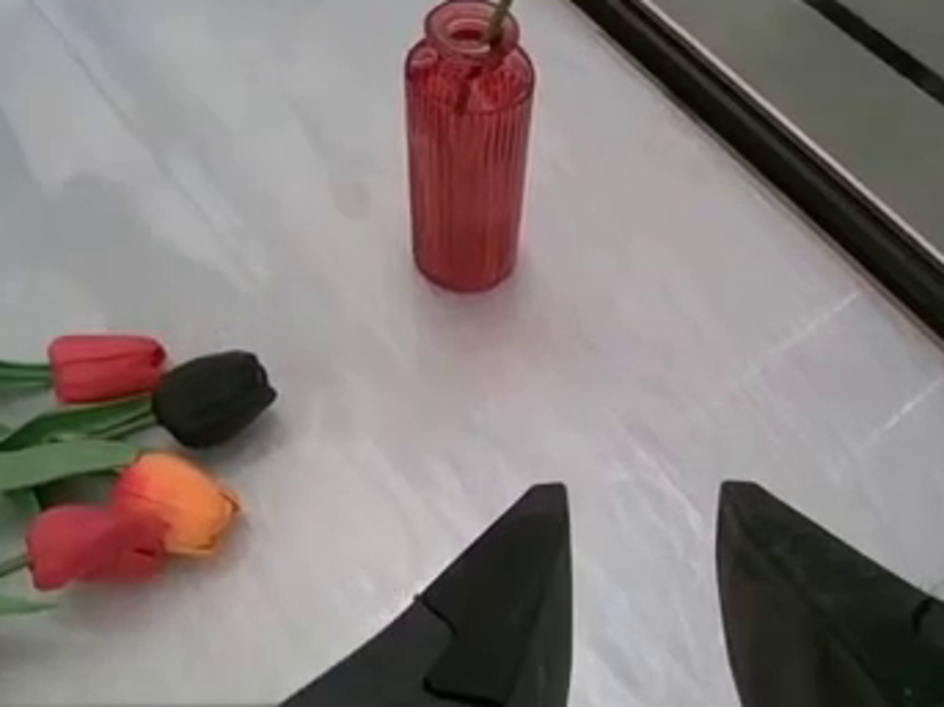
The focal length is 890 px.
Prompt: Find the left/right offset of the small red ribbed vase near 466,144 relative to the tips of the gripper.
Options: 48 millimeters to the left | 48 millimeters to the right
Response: 48 millimeters to the left

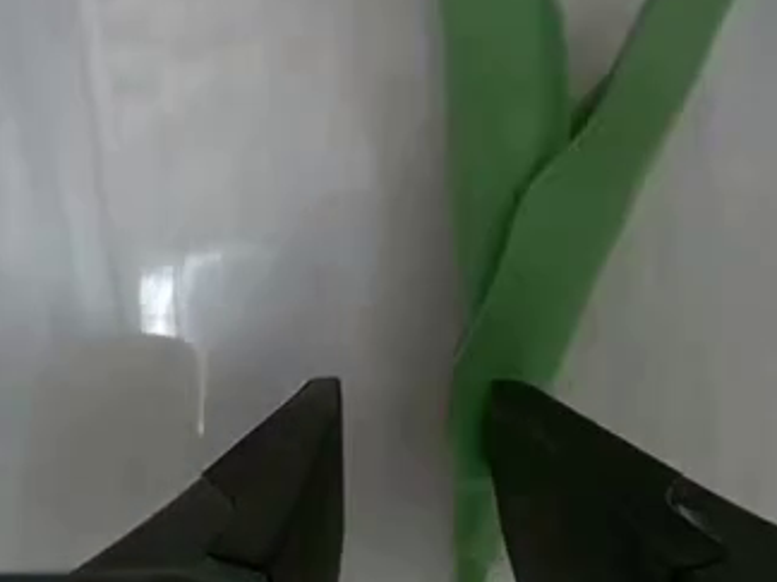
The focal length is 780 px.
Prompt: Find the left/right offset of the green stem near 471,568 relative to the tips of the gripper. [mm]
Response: 9 millimeters to the right

